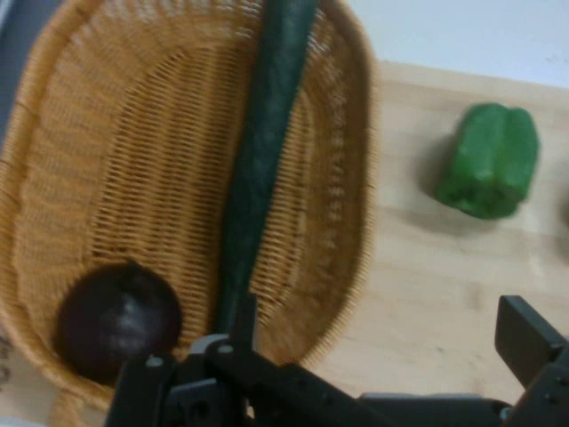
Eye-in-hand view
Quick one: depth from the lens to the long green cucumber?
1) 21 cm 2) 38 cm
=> 2) 38 cm
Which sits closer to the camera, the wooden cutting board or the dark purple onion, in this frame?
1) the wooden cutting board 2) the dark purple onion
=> 2) the dark purple onion
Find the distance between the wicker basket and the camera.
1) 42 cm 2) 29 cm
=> 1) 42 cm
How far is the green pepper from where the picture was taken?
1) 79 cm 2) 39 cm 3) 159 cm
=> 2) 39 cm
